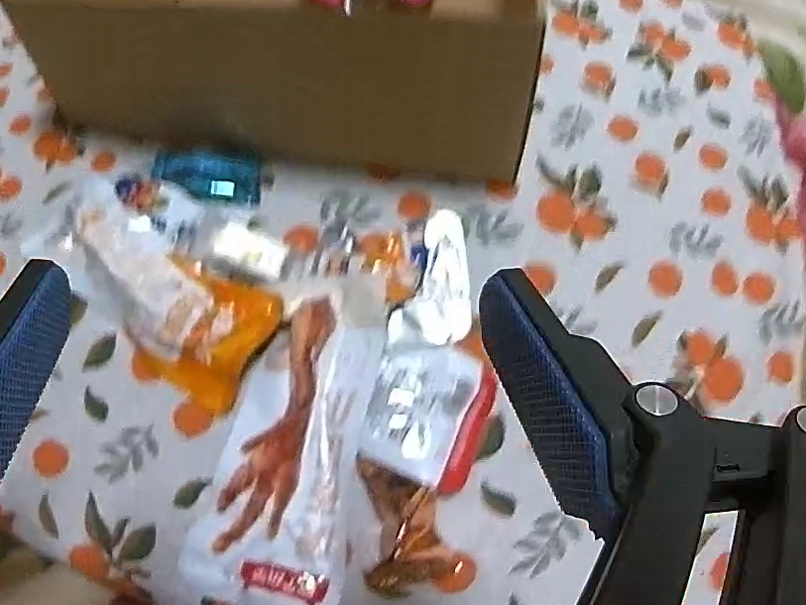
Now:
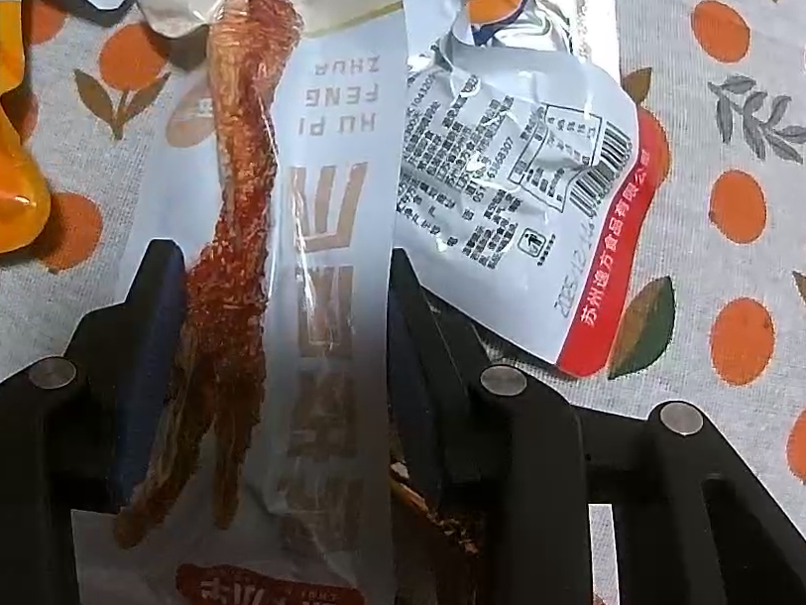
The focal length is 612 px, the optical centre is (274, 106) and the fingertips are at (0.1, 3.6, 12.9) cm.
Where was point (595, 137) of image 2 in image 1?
[452, 383]
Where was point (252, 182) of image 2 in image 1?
[305, 393]
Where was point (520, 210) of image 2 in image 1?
[414, 419]
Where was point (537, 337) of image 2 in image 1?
[424, 475]
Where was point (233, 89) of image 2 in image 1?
[301, 349]
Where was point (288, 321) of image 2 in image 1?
[313, 455]
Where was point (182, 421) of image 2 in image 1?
[255, 492]
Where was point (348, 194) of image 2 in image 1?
[347, 404]
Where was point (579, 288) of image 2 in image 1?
[447, 452]
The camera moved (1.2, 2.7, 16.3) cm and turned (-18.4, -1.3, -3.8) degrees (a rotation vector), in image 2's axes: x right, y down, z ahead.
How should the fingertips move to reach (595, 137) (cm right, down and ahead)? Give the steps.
Same point in image 1: (452, 383)
Lens distortion: significant, but it mostly cancels in the depth
With the camera's turn undone = (452, 383) rotated by (18.4, 1.3, 3.8) degrees = (440, 181)
Parallax in x = 440 − 595 = -155 px
Pixels from centre = 440 − 274 = 166 px
Depth = (focal length × move right − pixels from centre × move ahead) / parallax = (612 × 1.2 − 166 × 16.3) / (-155) = (734.4 − 2705.8) / (-155) = -1971.4 / (-155) = 12.7 cm
Right of the camera ≈ 7.4 cm
Down from the camera ≈ 0.7 cm
From the fingertips = (right, down, depth) − fingertips = (7.4, 0.7, 12.7) − (0.1, 3.6, 12.9) = (7.3, -2.9, -0.2) cm
Is that point where the fingertips would close? no
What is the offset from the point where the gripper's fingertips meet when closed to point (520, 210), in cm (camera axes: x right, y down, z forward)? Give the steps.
Same point in image 1: (414, 419)
Lens distortion: significant, but it mostly cancels in the depth
With the camera's turn undone = (414, 419) rotated by (18.4, 1.3, 3.8) degrees = (401, 208)
Parallax in x = 401 − 520 = -119 px
Pixels from centre = 401 − 274 = 127 px
Depth = (focal length × move right − pixels from centre × move ahead) / parallax = (612 × 1.2 − 127 × 16.3) / (-119) = (734.4 − 2070.1) / (-119) = -1335.7 / (-119) = 11.2 cm
Right of the camera ≈ 4.9 cm
Down from the camera ≈ 2.1 cm
From the fingertips = (right, down, depth) − fingertips = (4.9, 2.1, 11.2) − (0.1, 3.6, 12.9) = (4.8, -1.5, -1.7) cm
Is that point where the fingertips would close? no
